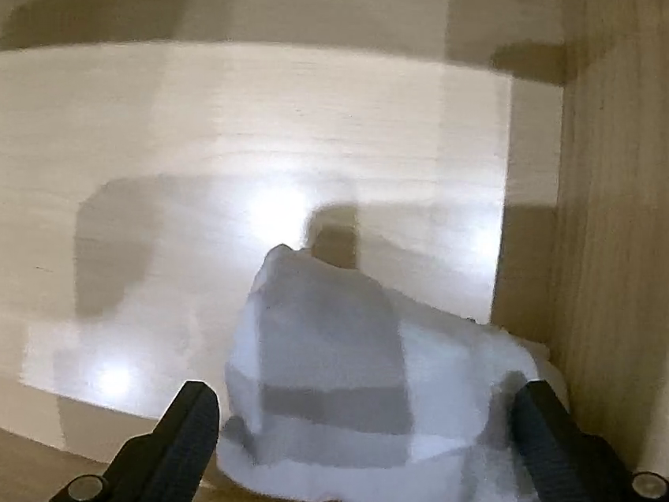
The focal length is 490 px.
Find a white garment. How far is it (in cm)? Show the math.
Position in the image: (368, 405)
Opposite edges: (228, 359), (508, 425)
Apparent size = √((508 − 228)² + (425 − 359)²) = 288 px
Real size ≈ 6.1 cm
Distance from the camera = focal length × real size ÷ apparent size = 490 × 6.1 ÷ 288 = 10.4 cm
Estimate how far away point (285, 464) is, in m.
0.10
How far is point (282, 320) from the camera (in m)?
0.10
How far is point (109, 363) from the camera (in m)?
0.14
